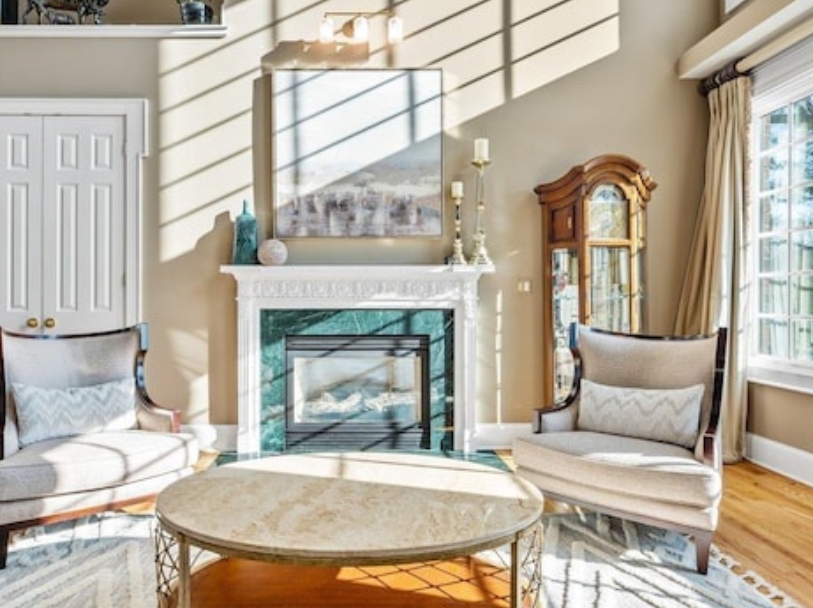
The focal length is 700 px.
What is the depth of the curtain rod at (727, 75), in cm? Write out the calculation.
Edge pixels: (702, 96), (749, 71)
Actual size ≈ 35.1 cm
Size in the image = √((749 − 702)² + (96 − 71)²) = 53 px
Distance from the camera = focal length × actual size / size in the image = 700 × 35.1 / 53 = 463.6 cm
